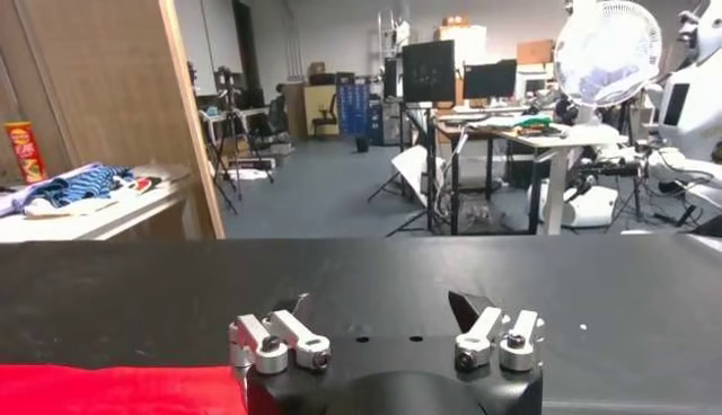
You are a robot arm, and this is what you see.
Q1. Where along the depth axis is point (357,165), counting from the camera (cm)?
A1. 492.1 cm.

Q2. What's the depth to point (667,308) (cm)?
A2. 39.9 cm.

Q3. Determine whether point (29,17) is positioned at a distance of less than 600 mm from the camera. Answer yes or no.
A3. No.

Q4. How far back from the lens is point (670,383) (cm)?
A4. 30.5 cm.

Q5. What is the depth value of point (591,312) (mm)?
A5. 401 mm.

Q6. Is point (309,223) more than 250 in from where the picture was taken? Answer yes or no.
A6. No.

